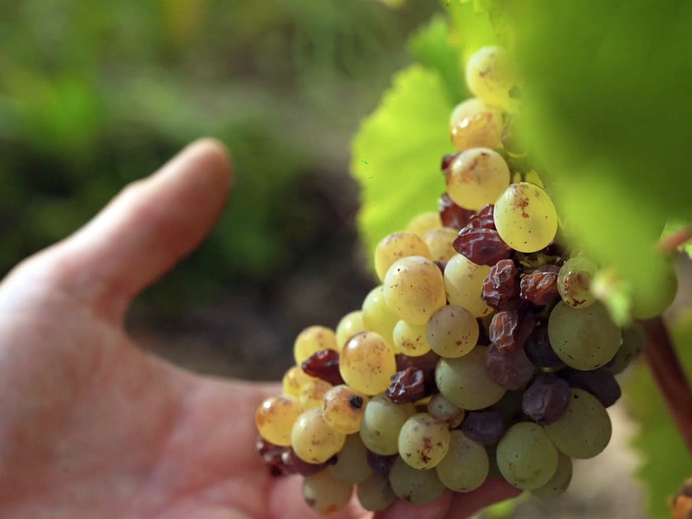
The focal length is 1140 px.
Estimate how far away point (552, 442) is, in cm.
27.2
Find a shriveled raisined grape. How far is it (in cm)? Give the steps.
Pixel: (595, 383)
Opposite edges: (561, 370), (620, 394)
Span in the image = sqrt((620 - 561)^2 + (394 - 370)^2) = 64 px
Actual span ≈ 1.5 cm
Depth = focal length * actual span / span in the image = 1140 * 1.5 / 64 = 26.7 cm
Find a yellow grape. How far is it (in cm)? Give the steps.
Pixel: (526, 217)
Opposite edges: (512, 184), (538, 249)
Span in the image = sqrt((538 - 512)^2 + (249 - 184)^2) = 70 px
Actual span ≈ 1.5 cm
Depth = focal length * actual span / span in the image = 1140 * 1.5 / 70 = 24.4 cm
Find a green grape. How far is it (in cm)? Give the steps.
Pixel: (583, 336)
Opposite edges: (549, 319), (617, 351)
Span in the image = sqrt((617 - 549)^2 + (351 - 319)^2) = 75 px
Actual span ≈ 1.7 cm
Depth = focal length * actual span / span in the image = 1140 * 1.7 / 75 = 25.8 cm
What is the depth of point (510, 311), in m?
0.257
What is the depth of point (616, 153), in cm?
17.7
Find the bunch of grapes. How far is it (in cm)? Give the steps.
Pixel: (458, 342)
Opposite edges: (369, 509), (514, 81)
Span in the image = sqrt((514 - 369)^2 + (509 - 81)^2) = 452 px
Actual span ≈ 10.8 cm
Depth = focal length * actual span / span in the image = 1140 * 10.8 / 452 = 27.2 cm
